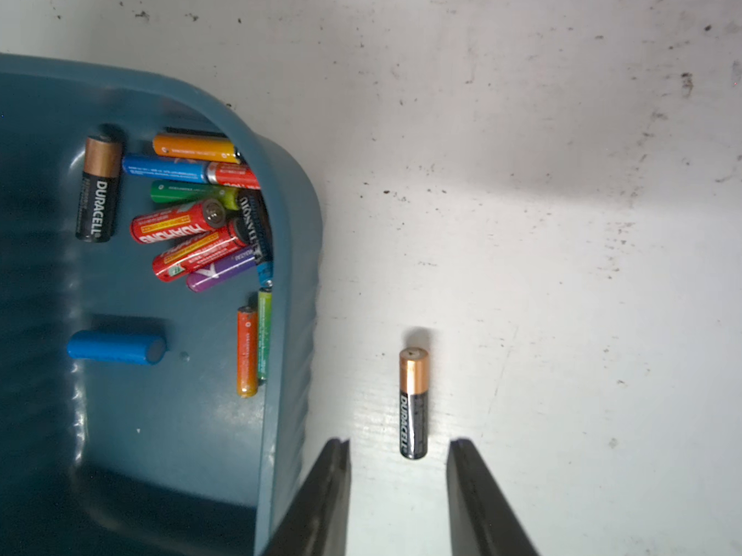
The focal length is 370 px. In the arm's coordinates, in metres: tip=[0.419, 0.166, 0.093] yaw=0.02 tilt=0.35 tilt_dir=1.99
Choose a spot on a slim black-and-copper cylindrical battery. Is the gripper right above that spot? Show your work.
Slim black-and-copper cylindrical battery: pixel (412, 357)
Spot straight below the gripper: (415, 337)
Gap right in the image ≈ -0.001 m
Gap up in the image ≈ -0.005 m
Image right, in the arm's axes = (cos(yaw), sin(yaw)) = (cos(0.02), sin(0.02)) = (1.000, 0.020)
Image up, in the arm's axes = (-sin(yaw), cos(yaw)) = (-0.020, 1.000)
Move = gap right · image right + gap up · image up = -0.001 · (1.000, 0.020) + (-0.005) · (-0.020, 1.000) = (-0.001, -0.005) m
New position = tip + move = (0.419, 0.166) + (-0.001, -0.005) = (0.418, 0.161) m
Distance to move = √((-0.001)² + (-0.005)²) = 0.005 m
Lined up (within 0.02 m)? 0.005 < 0.02, so yes
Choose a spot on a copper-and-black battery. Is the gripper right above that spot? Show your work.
Copper-and-black battery: pixel (97, 204)
Spot straight below the gripper: (415, 337)
Gap right in the image ≈ -0.156 m
Gap up in the image ≈ 0.058 m
Image right, in the arm's axes = (cos(yaw), sin(yaw)) = (cos(0.02), sin(0.02)) = (1.000, 0.020)
Image up, in the arm's axes = (-sin(yaw), cos(yaw)) = (-0.020, 1.000)
Move = gap right · image right + gap up · image up = -0.156 · (1.000, 0.020) + 0.058 · (-0.020, 1.000) = (-0.157, 0.055) m
New position = tip + move = (0.419, 0.166) + (-0.157, 0.055) = (0.262, 0.221) m
Distance to move = √((-0.157)² + 0.055²) = 0.166 m
Lined up (within 0.02 m)? 0.166 ≥ 0.02, so no
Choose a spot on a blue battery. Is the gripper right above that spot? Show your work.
Blue battery: pixel (130, 349)
Spot straight below the gripper: (415, 337)
Gap right in the image ≈ -0.143 m
Gap up in the image ≈ -0.009 m
Image right, in the arm's axes = (cos(yaw), sin(yaw)) = (cos(0.02), sin(0.02)) = (1.000, 0.020)
Image up, in the arm's axes = (-sin(yaw), cos(yaw)) = (-0.020, 1.000)
Move = gap right · image right + gap up · image up = -0.143 · (1.000, 0.020) + (-0.009) · (-0.020, 1.000) = (-0.143, -0.012) m
New position = tip + move = (0.419, 0.166) + (-0.143, -0.012) = (0.276, 0.154) m
Distance to move = √((-0.143)² + (-0.012)²) = 0.144 m
Lined up (within 0.02 m)? 0.144 ≥ 0.02, so no
